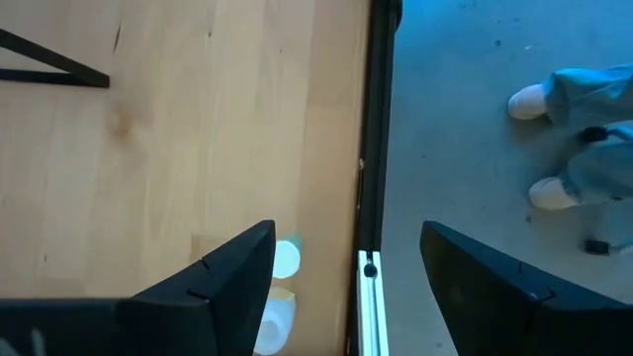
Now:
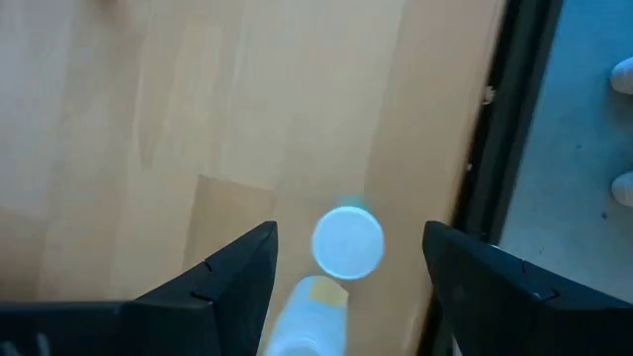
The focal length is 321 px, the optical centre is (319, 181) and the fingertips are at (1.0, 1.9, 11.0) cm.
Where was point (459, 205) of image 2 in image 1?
[355, 231]
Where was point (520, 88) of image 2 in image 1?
[376, 157]
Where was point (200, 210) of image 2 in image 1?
[194, 257]
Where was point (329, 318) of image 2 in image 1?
[282, 307]
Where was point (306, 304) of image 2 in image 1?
[270, 300]
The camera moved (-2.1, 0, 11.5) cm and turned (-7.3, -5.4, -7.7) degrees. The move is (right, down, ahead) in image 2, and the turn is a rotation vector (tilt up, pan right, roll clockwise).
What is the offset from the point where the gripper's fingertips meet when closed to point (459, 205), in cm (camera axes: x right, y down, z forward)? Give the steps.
In image 1: (355, 231)
Lens distortion: small
With the camera's turn undone = (355, 231) rotated by (7.3, 5.4, 7.7) degrees = (381, 197)
Shift in x = 381 - 459 = -78 px
Pixels from centre = 381 - 319 = 62 px
Depth = (focal length * move right - pixels from centre * move ahead) / shift = (321 * (-2.1) - 62 * 11.5) / (-78) = (-674.1 - 713) / (-78) = -1387.1 / (-78) = 17.8 cm
Right of the camera = (x - centre x) * depth / focal length = (459 - 319) * 17.8 / 321 = 7.8 cm
Down from the camera = (y - centre y) * depth / focal length = (205 - 181) * 17.8 / 321 = 1.3 cm
From the fingertips = (right, down, depth) - fingertips = (7.8, 1.3, 17.8) - (1.0, 1.9, 11.0) = (6.8, -0.6, 6.8) cm
If I closed now, would that point be between the fingertips? no
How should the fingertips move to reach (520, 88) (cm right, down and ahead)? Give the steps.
In image 1: (376, 157)
Lens distortion: small
With the camera's turn undone = (376, 157) rotated by (7.3, 5.4, 7.7) degrees = (415, 125)
Shift in x = 415 - 520 = -105 px
Pixels from centre = 415 - 319 = 96 px
Depth = (focal length * move right - pixels from centre * move ahead) / shift = (321 * (-2.1) - 96 * 11.5) / (-105) = (-674.1 - 1104) / (-105) = -1778.1 / (-105) = 16.9 cm
Right of the camera = (x - centre x) * depth / focal length = (520 - 319) * 16.9 / 321 = 10.6 cm
Down from the camera = (y - centre y) * depth / focal length = (88 - 181) * 16.9 / 321 = -4.9 cm
From the fingertips = (right, down, depth) - fingertips = (10.6, -4.9, 16.9) - (1.0, 1.9, 11.0) = (9.6, -6.8, 5.9) cm
If I closed now, would that point be between the fingertips? no
